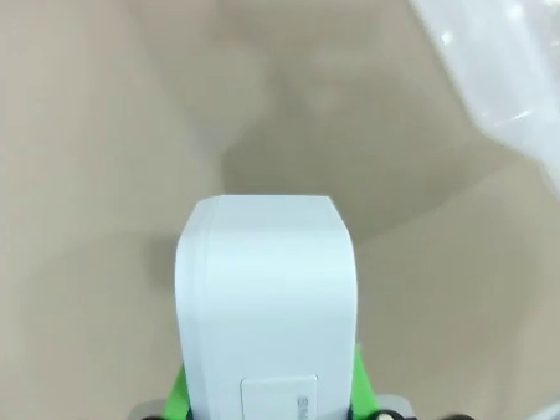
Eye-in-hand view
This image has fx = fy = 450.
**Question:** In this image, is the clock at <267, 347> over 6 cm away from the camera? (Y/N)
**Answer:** Y

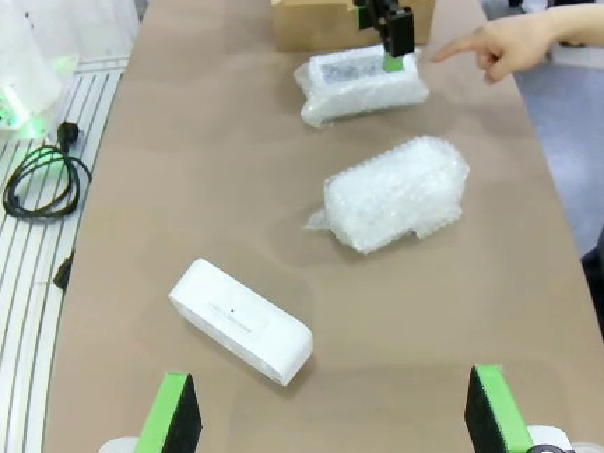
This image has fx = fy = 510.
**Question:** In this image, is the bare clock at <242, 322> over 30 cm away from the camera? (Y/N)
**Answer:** Y

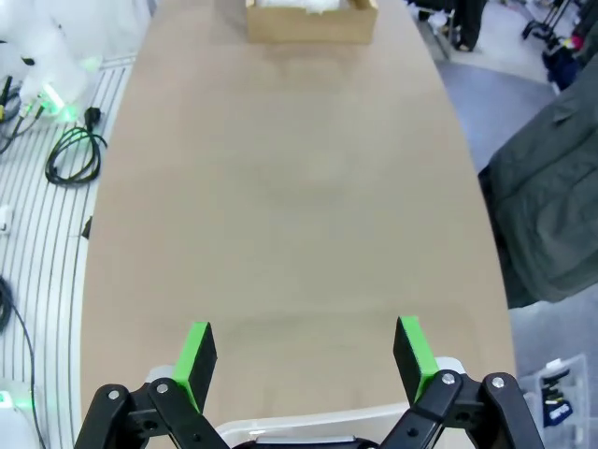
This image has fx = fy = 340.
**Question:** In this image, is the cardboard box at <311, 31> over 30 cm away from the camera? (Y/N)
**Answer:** Y

